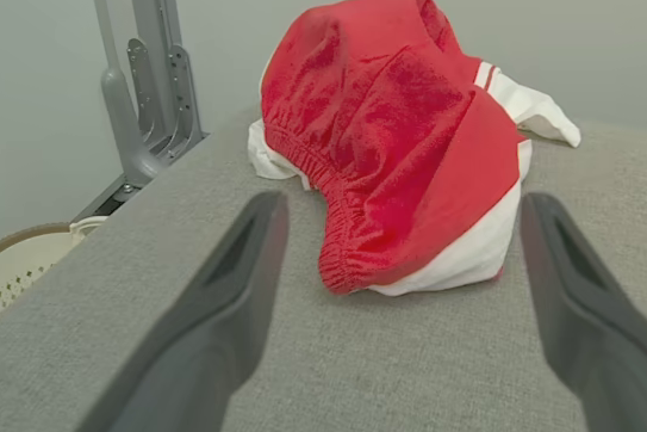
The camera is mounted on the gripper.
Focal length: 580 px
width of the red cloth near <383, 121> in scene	0.124 m.
